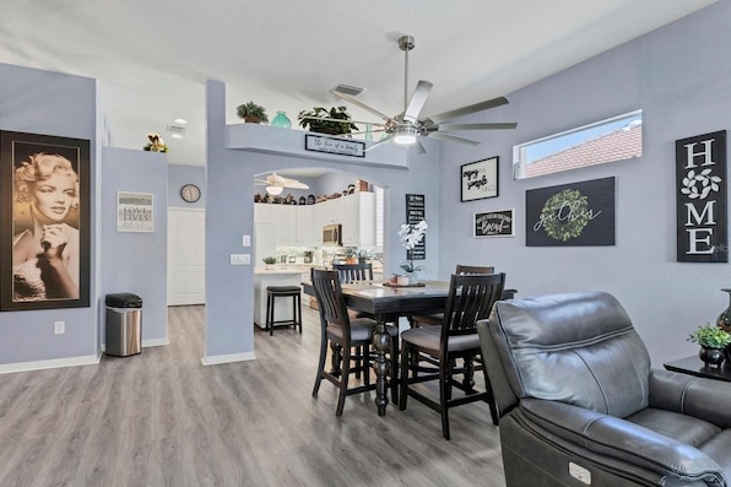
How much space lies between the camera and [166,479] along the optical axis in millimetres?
2052

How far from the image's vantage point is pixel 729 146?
8.90 ft

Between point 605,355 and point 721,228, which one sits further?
point 721,228

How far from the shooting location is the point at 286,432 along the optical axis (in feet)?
8.47

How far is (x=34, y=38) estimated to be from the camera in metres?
3.33

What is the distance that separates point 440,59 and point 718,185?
2.31 m

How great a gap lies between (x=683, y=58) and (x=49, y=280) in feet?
19.0

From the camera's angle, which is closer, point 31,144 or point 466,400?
point 466,400

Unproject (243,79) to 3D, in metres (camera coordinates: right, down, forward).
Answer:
(-1.25, -1.67, 4.04)

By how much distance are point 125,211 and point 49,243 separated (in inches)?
38.1

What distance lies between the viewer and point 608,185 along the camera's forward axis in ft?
11.2

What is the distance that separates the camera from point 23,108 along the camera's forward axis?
3767 millimetres

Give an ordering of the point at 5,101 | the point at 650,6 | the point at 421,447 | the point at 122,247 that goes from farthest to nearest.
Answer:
the point at 122,247 → the point at 5,101 → the point at 650,6 → the point at 421,447

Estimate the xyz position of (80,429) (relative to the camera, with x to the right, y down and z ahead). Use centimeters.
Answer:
(-188, 123, 257)

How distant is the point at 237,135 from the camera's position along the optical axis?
4113 mm

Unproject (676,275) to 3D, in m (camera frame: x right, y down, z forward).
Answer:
(2.30, 0.24, 2.98)

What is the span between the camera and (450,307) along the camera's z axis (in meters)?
2.57

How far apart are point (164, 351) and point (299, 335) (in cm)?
165

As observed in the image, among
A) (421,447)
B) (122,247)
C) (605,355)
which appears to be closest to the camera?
(605,355)

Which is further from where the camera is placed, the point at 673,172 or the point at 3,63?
the point at 3,63

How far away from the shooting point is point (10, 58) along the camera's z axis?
3.65 m

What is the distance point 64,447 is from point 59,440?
0.11 metres

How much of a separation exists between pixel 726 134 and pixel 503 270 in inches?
86.1
